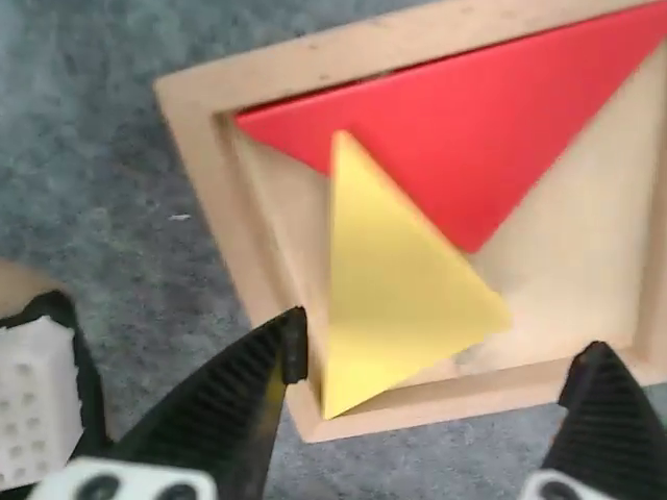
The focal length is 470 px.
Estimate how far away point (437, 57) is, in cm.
10.6
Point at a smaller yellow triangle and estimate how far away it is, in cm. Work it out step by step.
Position in the image: (396, 293)
Edges: (330, 274), (483, 281)
Apparent span = sqrt((483 - 330)^2 + (281 - 274)^2) = 153 px
True span: about 4.4 cm
Depth = focal length * true span / apparent span = 470 * 4.4 / 153 = 13.5 cm
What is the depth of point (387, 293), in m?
0.138
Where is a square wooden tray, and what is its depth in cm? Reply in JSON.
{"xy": [205, 199], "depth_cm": 12.1}
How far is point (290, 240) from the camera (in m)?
0.135
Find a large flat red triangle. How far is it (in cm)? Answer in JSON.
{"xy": [490, 125], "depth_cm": 11.4}
